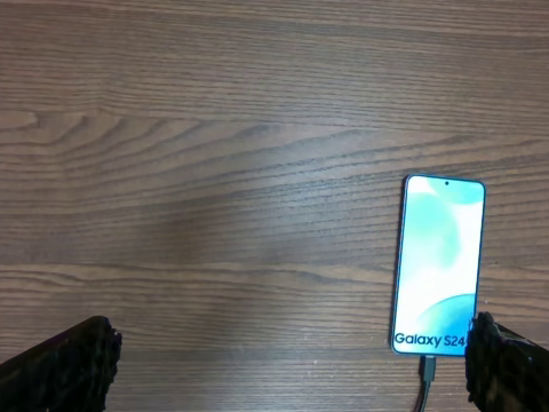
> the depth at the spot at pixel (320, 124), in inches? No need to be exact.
roughly 13 in
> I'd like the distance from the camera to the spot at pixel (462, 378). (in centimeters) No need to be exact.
roughly 33 cm
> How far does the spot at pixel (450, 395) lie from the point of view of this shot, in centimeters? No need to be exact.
roughly 33 cm
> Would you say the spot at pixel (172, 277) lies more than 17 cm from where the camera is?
yes
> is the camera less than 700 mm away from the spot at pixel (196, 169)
yes
